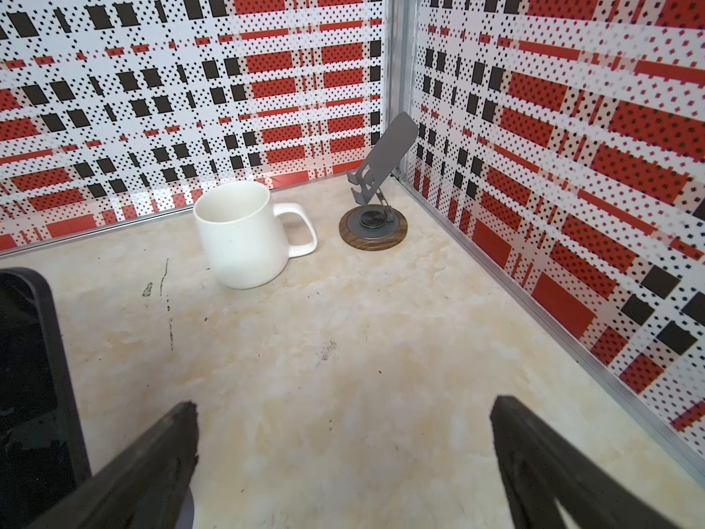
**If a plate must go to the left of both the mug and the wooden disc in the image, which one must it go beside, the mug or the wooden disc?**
the mug

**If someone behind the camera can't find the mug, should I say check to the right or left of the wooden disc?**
left

